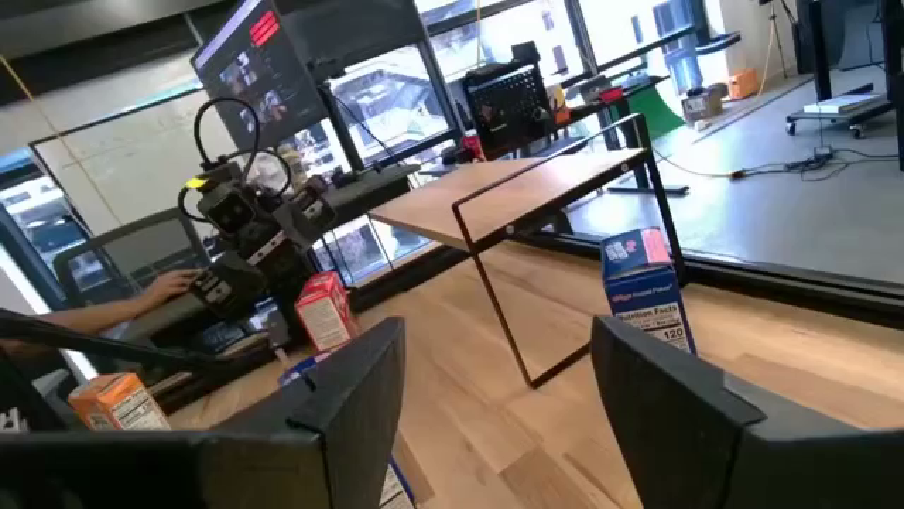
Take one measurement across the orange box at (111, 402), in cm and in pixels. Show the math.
Physical size ≈ 8.4 cm
Opposite edges: (69, 403), (154, 401)
Size in pixels = √((154 - 69)² + (403 - 401)²) = 85 px
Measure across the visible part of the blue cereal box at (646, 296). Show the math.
Physical size ≈ 4.1 cm
Opposite edges: (610, 306), (680, 288)
Size in pixels = √((680 - 610)² + (306 - 288)²) = 72 px
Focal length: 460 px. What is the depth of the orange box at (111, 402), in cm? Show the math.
Distance from the camera = focal length × physical size / size in pixels = 460 × 8.4 / 85 = 45.5 cm
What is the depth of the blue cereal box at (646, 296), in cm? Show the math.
Distance from the camera = focal length × physical size / size in pixels = 460 × 4.1 / 72 = 26.2 cm
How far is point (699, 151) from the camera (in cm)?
377.2
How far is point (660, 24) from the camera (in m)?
4.449
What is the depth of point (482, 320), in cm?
57.1
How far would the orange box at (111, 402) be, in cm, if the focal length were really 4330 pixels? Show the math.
Distance from the camera = focal length × physical size / size in pixels = 4330 × 8.4 / 85 = 427.9 cm
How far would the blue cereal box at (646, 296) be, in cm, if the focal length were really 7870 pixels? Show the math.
Distance from the camera = focal length × physical size / size in pixels = 7870 × 4.1 / 72 = 448.2 cm
